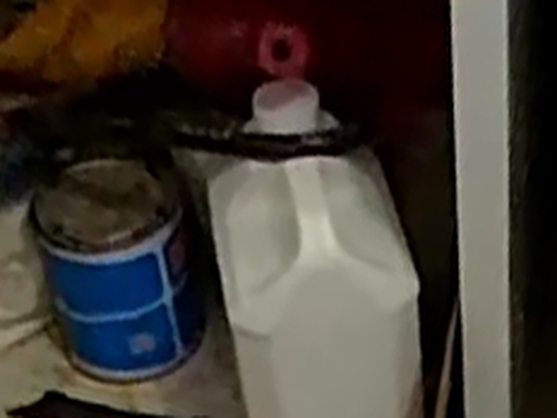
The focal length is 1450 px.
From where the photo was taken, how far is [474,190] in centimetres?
72.8

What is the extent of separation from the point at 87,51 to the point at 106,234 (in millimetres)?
157

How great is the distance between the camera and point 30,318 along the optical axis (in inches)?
39.50

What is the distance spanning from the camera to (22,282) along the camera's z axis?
0.989m

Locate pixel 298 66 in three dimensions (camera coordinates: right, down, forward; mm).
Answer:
(11, -78, 795)

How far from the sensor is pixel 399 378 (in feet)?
2.564

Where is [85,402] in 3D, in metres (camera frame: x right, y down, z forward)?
(-0.131, 0.131, 0.977)

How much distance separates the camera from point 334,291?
0.744 metres

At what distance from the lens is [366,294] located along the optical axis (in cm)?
74.6

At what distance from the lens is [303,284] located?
2.436 feet

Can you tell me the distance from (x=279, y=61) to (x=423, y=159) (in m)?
0.231

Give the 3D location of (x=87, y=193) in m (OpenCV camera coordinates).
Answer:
(-0.127, -0.010, 0.968)

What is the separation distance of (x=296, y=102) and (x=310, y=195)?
0.254 feet

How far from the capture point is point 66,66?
3.397 ft

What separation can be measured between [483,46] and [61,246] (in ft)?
1.244

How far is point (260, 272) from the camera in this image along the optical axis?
0.760 metres
